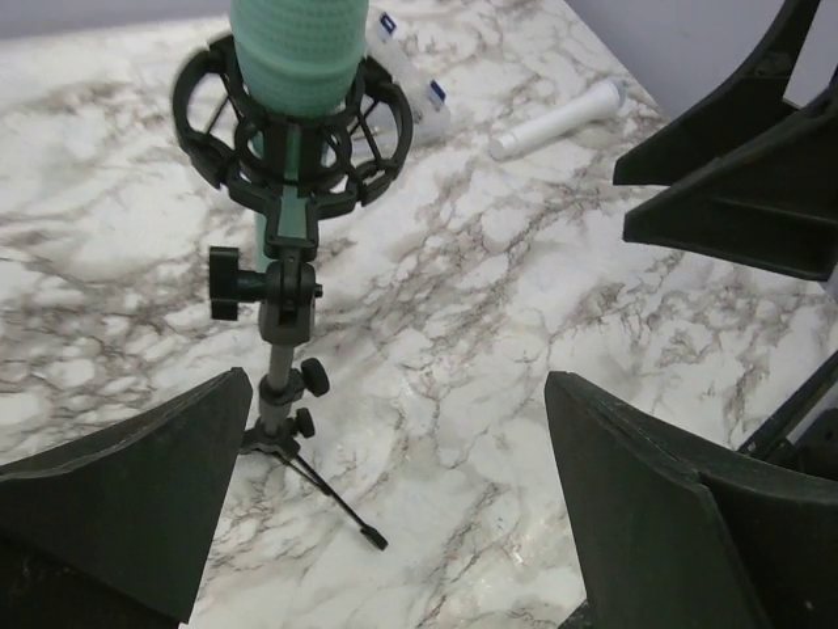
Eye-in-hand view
Give the lateral move that would center the gripper on the green microphone @ (x=301, y=49). left: 32 mm
Give the lateral move that would center the gripper on the shock mount. left: 38 mm
Give the lateral move that would center the gripper on the marble. right: 77 mm
How far does the marble lie from the point of view of this shot? 534 mm
How far is it, along the gripper's heading, from the fingertips to the shock mount? 34 mm
How far ahead of the fingertips, along the approach axis, is the green microphone @ (x=301, y=49)? 90 mm
